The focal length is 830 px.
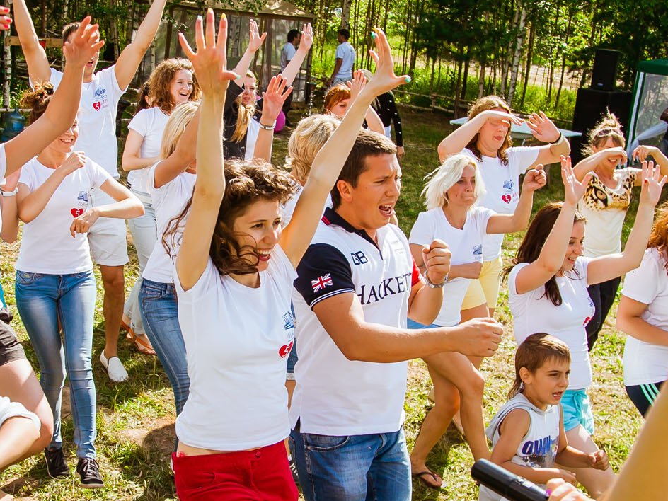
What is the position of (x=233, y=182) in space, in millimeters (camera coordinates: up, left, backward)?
(225, 335, -2760)

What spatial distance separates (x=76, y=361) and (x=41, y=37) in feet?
42.6

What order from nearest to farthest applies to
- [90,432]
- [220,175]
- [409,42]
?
[220,175]
[90,432]
[409,42]

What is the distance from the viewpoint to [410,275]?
3347 mm

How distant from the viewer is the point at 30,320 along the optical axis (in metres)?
4.30

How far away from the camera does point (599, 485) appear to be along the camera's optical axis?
3.89 m

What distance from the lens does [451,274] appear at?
16.3 ft

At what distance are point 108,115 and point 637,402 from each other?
3.90 meters

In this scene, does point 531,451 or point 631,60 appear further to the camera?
point 631,60

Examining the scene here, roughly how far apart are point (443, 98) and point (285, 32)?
558 centimetres

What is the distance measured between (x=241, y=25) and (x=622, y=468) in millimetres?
17938

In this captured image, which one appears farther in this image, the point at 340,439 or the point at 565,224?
the point at 565,224

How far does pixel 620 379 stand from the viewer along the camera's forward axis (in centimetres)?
690

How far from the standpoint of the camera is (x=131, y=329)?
638cm

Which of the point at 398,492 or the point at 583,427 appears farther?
the point at 583,427

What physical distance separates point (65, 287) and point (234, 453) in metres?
2.10

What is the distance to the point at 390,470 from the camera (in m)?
3.13

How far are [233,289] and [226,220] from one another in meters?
0.23

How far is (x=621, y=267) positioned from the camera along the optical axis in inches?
185

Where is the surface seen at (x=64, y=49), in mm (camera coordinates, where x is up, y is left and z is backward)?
(831, 1117, -3403)

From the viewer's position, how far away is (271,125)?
4674 mm

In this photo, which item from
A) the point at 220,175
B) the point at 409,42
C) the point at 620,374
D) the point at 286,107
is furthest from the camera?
the point at 409,42

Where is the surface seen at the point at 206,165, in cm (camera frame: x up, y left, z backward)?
(27, 40, -261)
